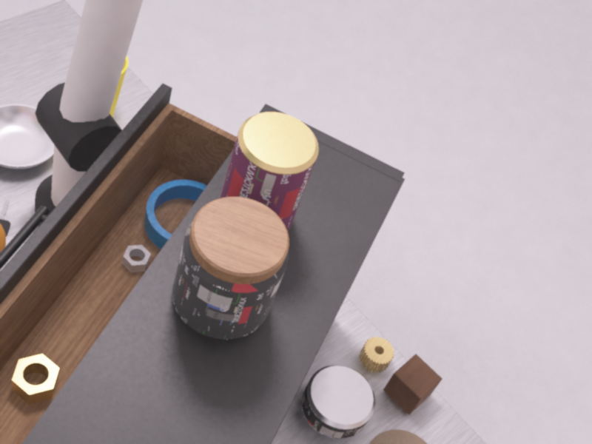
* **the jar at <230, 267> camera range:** 75 cm
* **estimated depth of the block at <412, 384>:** 114 cm
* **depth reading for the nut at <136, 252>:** 102 cm
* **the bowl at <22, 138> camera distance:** 129 cm
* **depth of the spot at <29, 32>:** 142 cm
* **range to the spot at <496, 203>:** 237 cm
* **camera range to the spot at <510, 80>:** 268 cm
